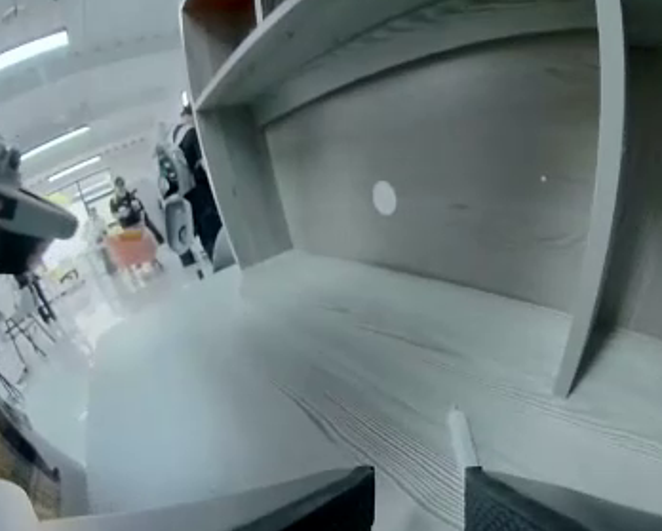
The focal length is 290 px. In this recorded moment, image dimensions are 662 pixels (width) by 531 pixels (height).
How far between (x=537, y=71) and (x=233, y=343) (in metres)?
0.444

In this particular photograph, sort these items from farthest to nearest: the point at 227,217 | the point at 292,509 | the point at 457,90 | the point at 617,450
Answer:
1. the point at 227,217
2. the point at 457,90
3. the point at 617,450
4. the point at 292,509

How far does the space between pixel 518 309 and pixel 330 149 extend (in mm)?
383

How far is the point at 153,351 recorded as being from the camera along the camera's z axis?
412mm

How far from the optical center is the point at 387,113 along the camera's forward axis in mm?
368

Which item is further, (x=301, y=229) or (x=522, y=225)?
(x=301, y=229)

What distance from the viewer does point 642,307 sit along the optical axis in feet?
0.559

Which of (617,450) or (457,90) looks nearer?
(617,450)

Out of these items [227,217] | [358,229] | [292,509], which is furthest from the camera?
[227,217]

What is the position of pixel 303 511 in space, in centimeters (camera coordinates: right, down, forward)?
(-1.1, 6.2, 6.0)

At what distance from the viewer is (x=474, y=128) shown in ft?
0.911

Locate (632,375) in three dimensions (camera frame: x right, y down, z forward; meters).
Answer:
(0.243, 0.081, 0.138)

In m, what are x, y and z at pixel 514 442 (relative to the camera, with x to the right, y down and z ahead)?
(0.114, 0.112, 0.134)

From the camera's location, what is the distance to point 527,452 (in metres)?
0.124

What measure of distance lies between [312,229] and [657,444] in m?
0.614

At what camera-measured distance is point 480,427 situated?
15.5cm

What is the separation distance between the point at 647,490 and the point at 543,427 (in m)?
0.082

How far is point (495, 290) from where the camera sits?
315 mm

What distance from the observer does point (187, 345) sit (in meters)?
0.395

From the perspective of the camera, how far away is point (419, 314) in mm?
313

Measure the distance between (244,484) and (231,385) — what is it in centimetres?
12.2

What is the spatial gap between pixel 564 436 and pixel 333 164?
19.08 inches

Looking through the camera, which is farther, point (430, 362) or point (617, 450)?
point (430, 362)
